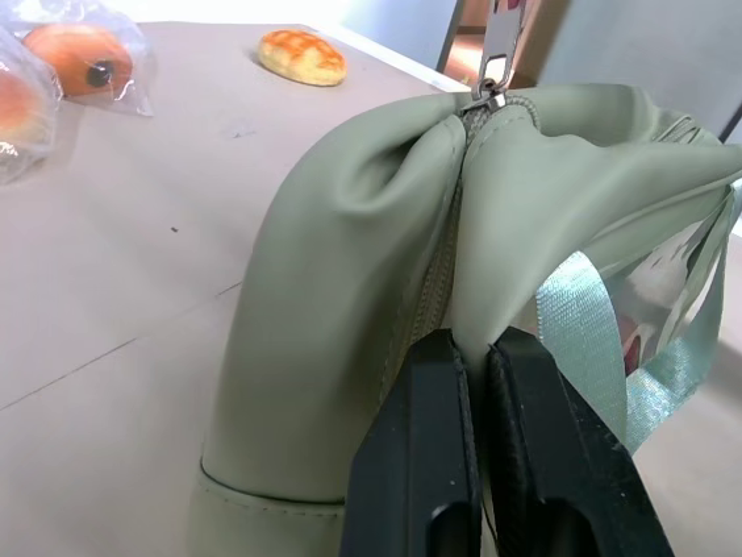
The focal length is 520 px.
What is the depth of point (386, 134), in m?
0.107
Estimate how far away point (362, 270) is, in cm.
10.1
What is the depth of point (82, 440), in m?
0.192
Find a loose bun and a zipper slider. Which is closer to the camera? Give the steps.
Loose bun: at (304, 57), depth ~ 55.8 cm
Zipper slider: at (490, 94), depth ~ 11.7 cm
Compare the depths: 11.7 < 55.8
Answer: zipper slider
